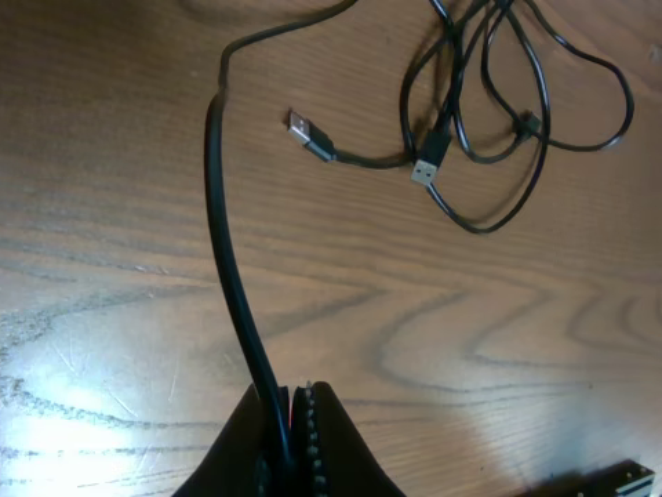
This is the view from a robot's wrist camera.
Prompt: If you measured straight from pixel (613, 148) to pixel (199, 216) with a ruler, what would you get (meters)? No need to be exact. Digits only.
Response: 0.38

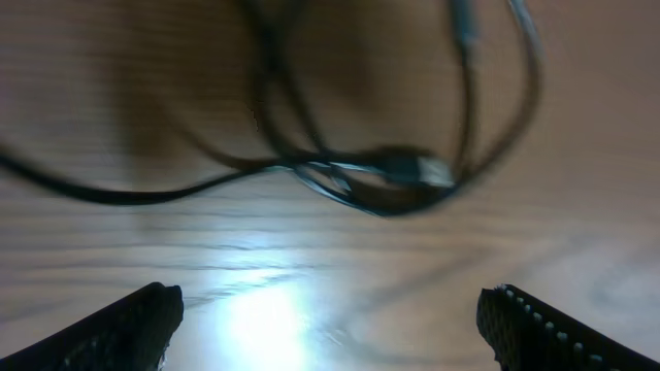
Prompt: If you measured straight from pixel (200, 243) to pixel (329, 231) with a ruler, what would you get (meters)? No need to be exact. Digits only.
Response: 0.06

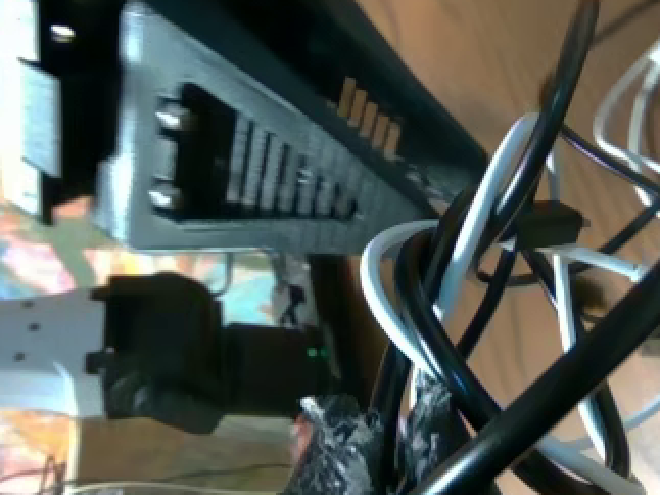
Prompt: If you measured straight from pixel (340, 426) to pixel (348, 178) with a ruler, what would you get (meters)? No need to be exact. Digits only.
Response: 0.07

